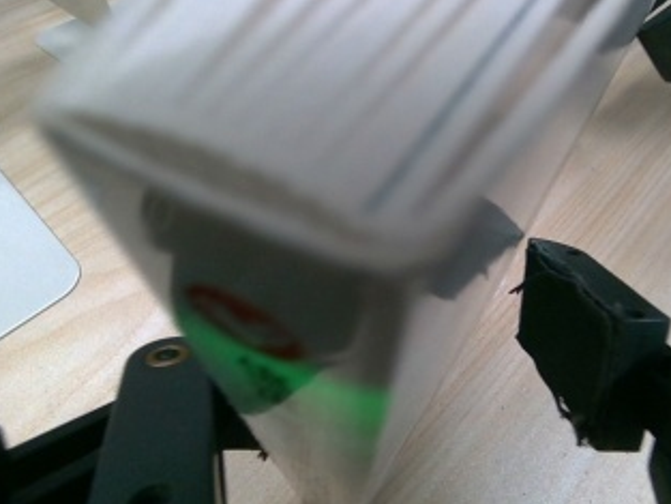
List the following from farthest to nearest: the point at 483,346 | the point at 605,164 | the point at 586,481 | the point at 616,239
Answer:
1. the point at 605,164
2. the point at 616,239
3. the point at 483,346
4. the point at 586,481

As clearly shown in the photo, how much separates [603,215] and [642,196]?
2.2cm

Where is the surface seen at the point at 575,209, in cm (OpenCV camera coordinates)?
(9.5, -1.7, 17.7)

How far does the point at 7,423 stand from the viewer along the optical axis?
0.138 m

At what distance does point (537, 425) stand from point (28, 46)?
27.9 centimetres

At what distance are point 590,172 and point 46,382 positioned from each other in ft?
0.690

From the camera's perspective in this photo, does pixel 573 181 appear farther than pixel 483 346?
Yes

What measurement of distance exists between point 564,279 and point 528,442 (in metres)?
0.074

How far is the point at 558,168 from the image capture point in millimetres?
188

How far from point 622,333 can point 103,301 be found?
0.151 m

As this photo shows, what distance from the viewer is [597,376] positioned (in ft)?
0.224

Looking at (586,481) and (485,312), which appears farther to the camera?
(485,312)

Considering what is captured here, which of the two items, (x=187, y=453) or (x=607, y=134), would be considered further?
(x=607, y=134)

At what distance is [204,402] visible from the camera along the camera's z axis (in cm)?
6.1

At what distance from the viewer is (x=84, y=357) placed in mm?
149

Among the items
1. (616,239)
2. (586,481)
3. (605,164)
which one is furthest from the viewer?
(605,164)

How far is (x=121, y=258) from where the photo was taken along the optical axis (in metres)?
0.168

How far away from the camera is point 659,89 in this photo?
218 mm

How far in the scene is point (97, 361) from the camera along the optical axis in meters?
0.148

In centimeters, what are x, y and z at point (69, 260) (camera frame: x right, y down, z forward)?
(-9.1, 0.3, 16.8)

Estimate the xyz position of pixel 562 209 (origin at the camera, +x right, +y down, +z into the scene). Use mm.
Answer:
(90, -17, 177)

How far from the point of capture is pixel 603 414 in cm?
7.0
